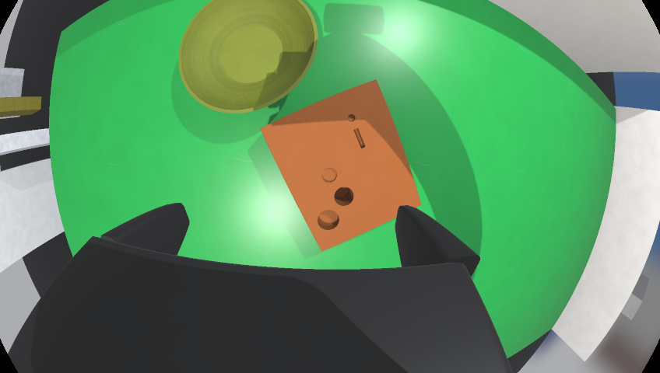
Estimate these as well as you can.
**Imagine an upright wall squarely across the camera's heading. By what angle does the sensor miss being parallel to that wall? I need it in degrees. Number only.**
75

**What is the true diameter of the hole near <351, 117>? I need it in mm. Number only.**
8

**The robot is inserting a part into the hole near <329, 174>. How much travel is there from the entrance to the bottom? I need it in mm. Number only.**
3

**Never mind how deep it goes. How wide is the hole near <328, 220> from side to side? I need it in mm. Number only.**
26

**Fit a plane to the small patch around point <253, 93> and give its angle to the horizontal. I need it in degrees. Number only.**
44

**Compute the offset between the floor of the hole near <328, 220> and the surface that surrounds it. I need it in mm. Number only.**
12

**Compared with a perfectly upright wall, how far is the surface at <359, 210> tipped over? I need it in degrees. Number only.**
90

